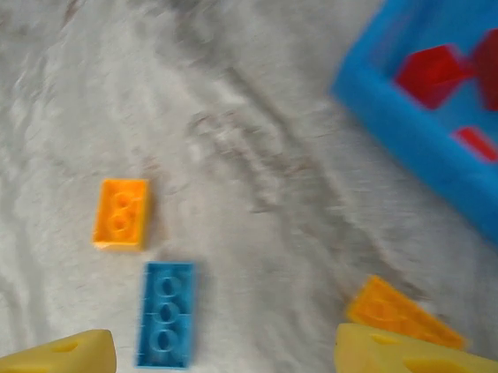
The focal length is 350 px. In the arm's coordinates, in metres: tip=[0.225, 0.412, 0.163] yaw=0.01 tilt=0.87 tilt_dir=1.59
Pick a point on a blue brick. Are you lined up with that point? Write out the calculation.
Blue brick: pixel (166, 313)
Going straight down, the gripper lands at: (227, 356)
Offset right in the image ~ -0.037 m
Offset up in the image ~ 0.025 m
Image right, in the arm's axes = (cos(yaw), sin(yaw)) = (cos(0.01), sin(0.01)) = (1.000, 0.010)
Image up, in the arm's axes = (-sin(yaw), cos(yaw)) = (-0.010, 1.000)
Move = offset right * image right + offset up * image up = -0.037 * (1.000, 0.010) + 0.025 * (-0.010, 1.000) = (-0.037, 0.025) m
Target = tip + move = (0.225, 0.412) + (-0.037, 0.025) = (0.188, 0.437) m
Length of the move = sqrt((-0.037)**2 + 0.025**2) = 0.045 m
Lined up (within 0.02 m)? 0.045 >= 0.02, so no
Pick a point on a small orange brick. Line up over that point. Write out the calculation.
Small orange brick: pixel (122, 213)
Going straight down, the gripper lands at: (227, 356)
Offset right in the image ~ -0.070 m
Offset up in the image ~ 0.092 m
Image right, in the arm's axes = (cos(yaw), sin(yaw)) = (cos(0.01), sin(0.01)) = (1.000, 0.010)
Image up, in the arm's axes = (-sin(yaw), cos(yaw)) = (-0.010, 1.000)
Move = offset right * image right + offset up * image up = -0.070 * (1.000, 0.010) + 0.092 * (-0.010, 1.000) = (-0.071, 0.091) m
Target = tip + move = (0.225, 0.412) + (-0.071, 0.091) = (0.154, 0.503) m
Length of the move = sqrt((-0.071)**2 + 0.091**2) = 0.115 m
Lined up before the move (within 0.02 m)? 0.115 >= 0.02, so no
